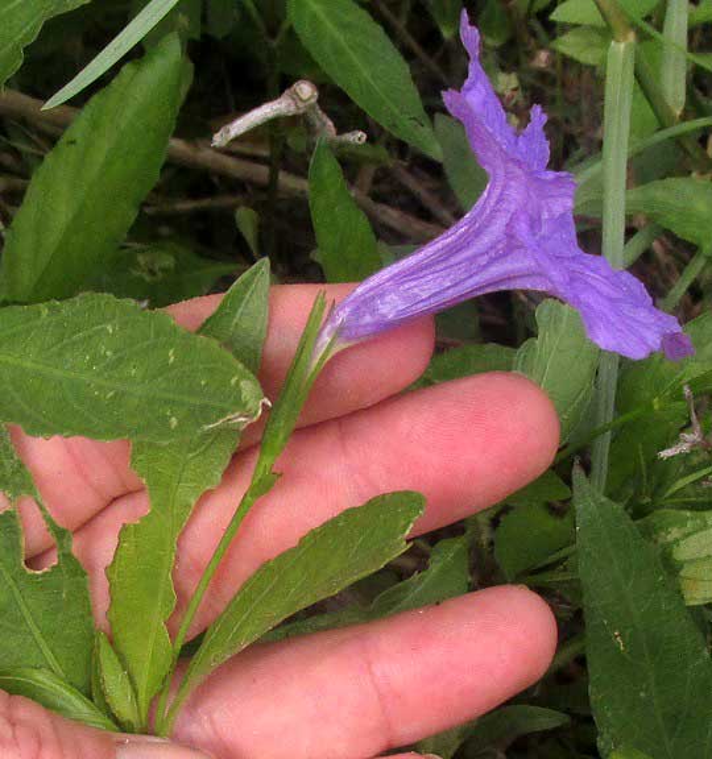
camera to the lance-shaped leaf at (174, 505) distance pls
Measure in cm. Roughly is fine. Approximately 23 cm.
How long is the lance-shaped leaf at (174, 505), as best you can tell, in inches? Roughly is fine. Approximately 3 in.
